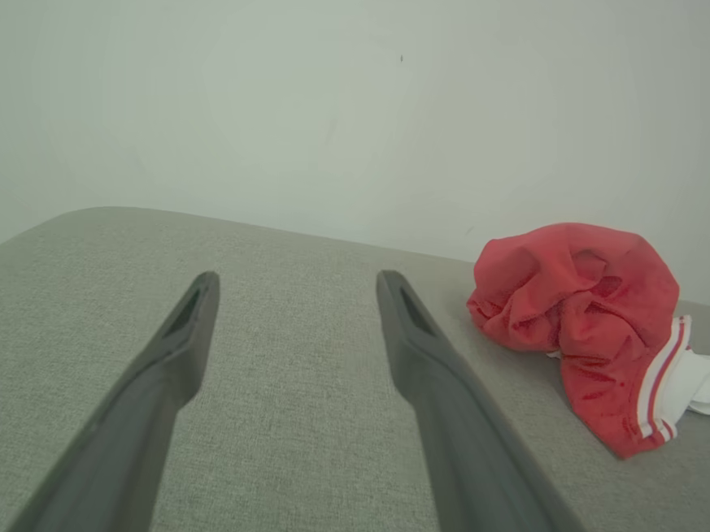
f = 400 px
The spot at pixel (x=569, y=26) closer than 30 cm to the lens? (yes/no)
no
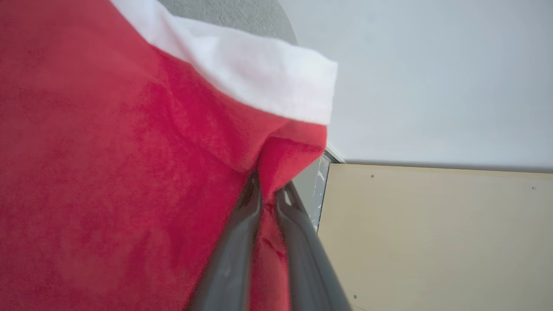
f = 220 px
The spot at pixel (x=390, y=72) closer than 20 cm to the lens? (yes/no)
no
